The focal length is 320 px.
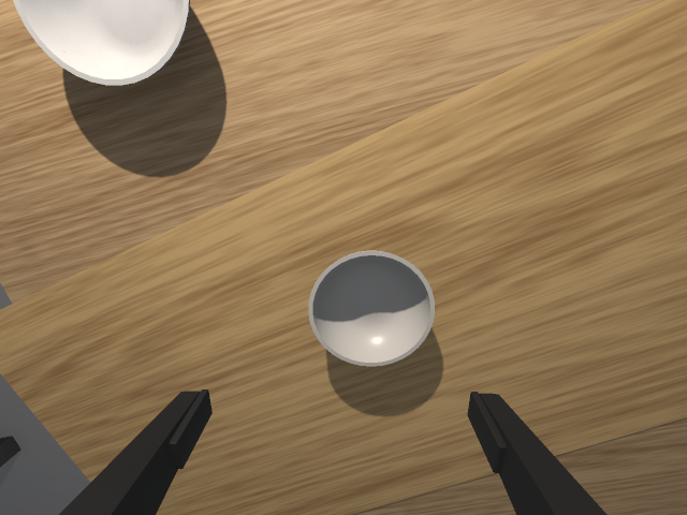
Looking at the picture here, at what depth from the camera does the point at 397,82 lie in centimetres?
20.3

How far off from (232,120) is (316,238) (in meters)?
0.097

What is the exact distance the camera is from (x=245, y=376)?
0.873ft

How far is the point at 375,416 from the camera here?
27.3 cm

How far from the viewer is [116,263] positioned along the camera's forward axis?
242 millimetres

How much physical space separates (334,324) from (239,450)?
0.527 ft

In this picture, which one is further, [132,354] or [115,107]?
[132,354]

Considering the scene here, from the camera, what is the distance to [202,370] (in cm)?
26.6

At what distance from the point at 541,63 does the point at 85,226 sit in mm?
332

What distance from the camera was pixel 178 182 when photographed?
0.738 feet

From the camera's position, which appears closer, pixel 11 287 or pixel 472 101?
pixel 472 101

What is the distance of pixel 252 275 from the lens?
0.241m

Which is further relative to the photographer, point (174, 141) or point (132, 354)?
point (132, 354)

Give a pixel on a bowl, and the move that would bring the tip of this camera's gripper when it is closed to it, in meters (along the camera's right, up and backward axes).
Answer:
(371, 308), offset (0.023, 0.011, -0.131)

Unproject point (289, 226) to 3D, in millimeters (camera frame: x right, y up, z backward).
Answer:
(-39, 22, -230)

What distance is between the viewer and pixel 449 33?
19.4cm

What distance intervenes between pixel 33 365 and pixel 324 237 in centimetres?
27.5

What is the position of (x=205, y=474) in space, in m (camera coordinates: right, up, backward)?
(-0.129, -0.204, -0.298)
